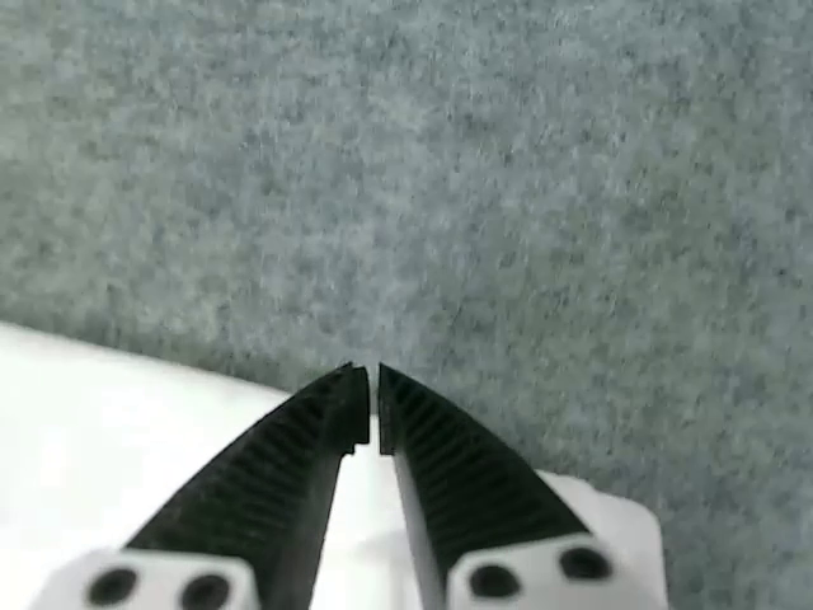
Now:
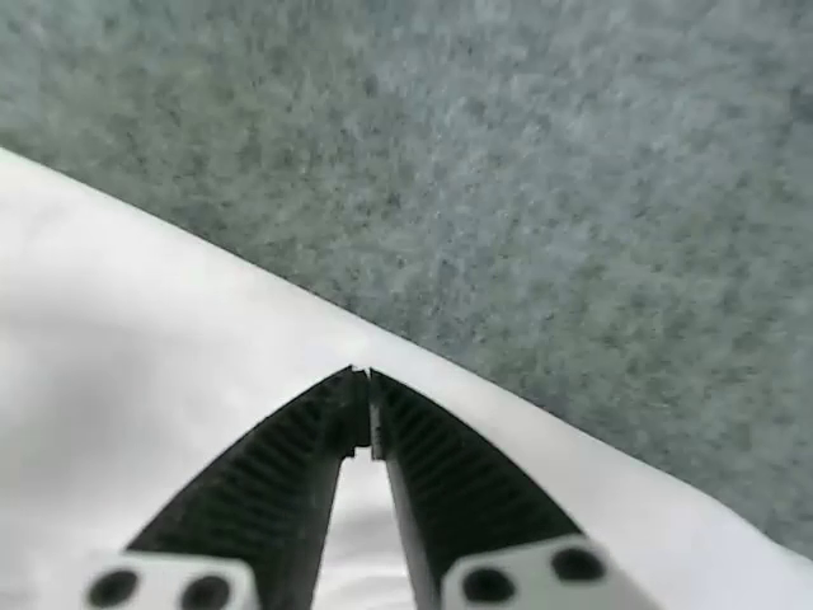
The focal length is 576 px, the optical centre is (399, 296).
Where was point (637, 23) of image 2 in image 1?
[199, 43]
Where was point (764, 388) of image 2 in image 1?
[450, 301]
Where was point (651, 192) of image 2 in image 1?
[270, 168]
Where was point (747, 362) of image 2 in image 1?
[423, 284]
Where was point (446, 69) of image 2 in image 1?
[56, 126]
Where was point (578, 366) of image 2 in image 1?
[274, 336]
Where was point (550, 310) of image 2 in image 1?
[226, 294]
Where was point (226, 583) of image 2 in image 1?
on the gripper
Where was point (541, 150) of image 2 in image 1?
[161, 163]
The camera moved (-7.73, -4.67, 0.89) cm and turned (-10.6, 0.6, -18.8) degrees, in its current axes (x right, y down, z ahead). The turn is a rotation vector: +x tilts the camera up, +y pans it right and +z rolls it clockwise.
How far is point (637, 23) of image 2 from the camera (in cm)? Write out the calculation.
Match in image 1: (199, 43)
Lens distortion: small
With the camera's turn undone = (199, 43) rotated by (10.6, -0.6, 18.8) degrees = (290, -158)
Parallax in x = 290 - 637 = -347 px
Pixels from centre = 290 - 399 = -109 px
Depth = (focal length * move right - pixels from centre * move ahead) / parallax = (576 * (-7.73) - (-109) * 0.89) / (-347) = (-4452.48 - (-97.01)) / (-347) = -4355.47 / (-347) = 12.6 cm
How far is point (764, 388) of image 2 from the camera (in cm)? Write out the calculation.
Match in image 1: (450, 301)
Lens distortion: small
With the camera's turn undone = (450, 301) rotated by (10.6, -0.6, 18.8) degrees = (458, 211)
Parallax in x = 458 - 764 = -306 px
Pixels from centre = 458 - 399 = 59 px
Depth = (focal length * move right - pixels from centre * move ahead) / parallax = (576 * (-7.73) - 59 * 0.89) / (-306) = (-4452.48 - 52.51) / (-306) = -4504.99 / (-306) = 14.7 cm
